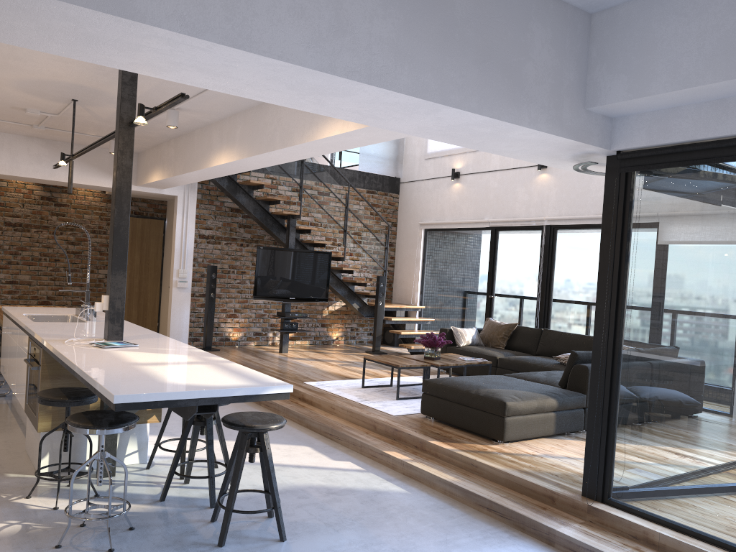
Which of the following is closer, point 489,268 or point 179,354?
point 179,354

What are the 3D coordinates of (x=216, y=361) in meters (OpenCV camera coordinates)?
(-0.86, 0.43, 3.62)

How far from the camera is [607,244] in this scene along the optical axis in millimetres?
3777

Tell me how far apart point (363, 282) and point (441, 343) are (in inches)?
126

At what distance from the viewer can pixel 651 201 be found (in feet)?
11.8

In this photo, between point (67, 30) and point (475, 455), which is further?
point (475, 455)

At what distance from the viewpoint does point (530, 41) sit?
3.21 metres

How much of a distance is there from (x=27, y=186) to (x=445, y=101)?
28.1 ft

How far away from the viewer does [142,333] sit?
4703 millimetres

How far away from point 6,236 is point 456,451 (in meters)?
7.86

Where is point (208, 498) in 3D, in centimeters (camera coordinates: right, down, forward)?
(-99, 132, 396)

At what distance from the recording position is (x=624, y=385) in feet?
12.1

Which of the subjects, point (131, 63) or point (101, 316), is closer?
point (131, 63)

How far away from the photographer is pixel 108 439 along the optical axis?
4202 mm

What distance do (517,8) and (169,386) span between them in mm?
2453

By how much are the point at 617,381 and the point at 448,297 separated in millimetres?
6549

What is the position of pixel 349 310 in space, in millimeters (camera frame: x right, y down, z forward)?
(-312, 414, 10840)

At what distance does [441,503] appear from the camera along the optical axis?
413 cm

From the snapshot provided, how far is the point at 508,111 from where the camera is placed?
3.15 meters

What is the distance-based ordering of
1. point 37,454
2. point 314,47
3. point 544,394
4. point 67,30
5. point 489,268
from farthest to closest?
1. point 489,268
2. point 544,394
3. point 37,454
4. point 314,47
5. point 67,30

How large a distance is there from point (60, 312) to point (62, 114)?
212 centimetres

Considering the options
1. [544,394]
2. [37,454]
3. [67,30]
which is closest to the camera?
[67,30]

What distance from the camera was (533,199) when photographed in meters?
8.82
